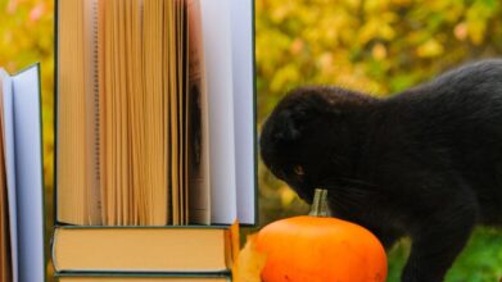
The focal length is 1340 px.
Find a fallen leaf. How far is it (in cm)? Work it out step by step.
Pixel: (235, 239)
Opposite edges: (234, 260), (235, 221)
Apparent span = sqrt((235 - 234)^2 + (260 - 221)^2) = 39 px
Actual span ≈ 3.1 cm
Distance = focal length * actual span / apparent span = 1340 * 3.1 / 39 = 106.5 cm
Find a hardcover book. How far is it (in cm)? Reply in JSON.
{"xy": [154, 100], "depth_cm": 107.9}
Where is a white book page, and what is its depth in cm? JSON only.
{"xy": [243, 94], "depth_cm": 110.7}
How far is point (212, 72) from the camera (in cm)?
110.0
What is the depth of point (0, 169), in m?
1.15
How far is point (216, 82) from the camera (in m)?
1.10
